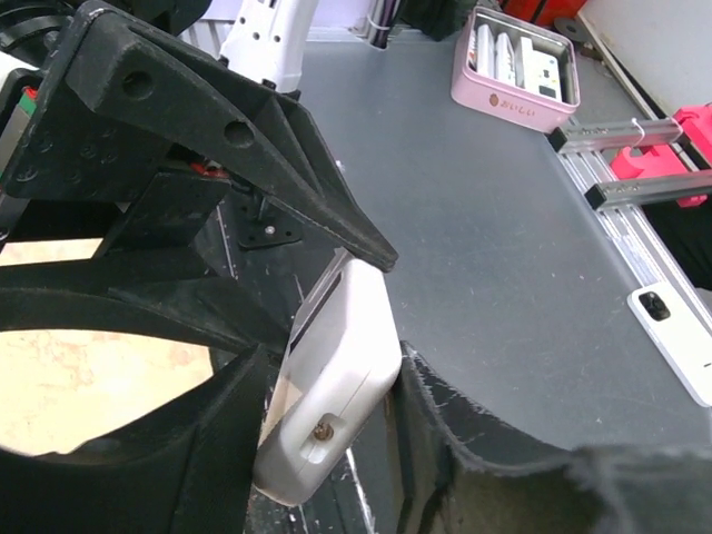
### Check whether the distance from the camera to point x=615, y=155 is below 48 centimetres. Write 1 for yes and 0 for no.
0

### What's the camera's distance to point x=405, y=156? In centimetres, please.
It's 64.9 centimetres away.

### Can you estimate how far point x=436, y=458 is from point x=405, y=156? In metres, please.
I get 0.609 metres.

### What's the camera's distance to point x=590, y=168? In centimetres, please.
About 73.5 centimetres from the camera.

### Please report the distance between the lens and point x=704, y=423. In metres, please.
Depth: 0.545 metres.

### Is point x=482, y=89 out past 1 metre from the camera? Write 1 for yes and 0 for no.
0

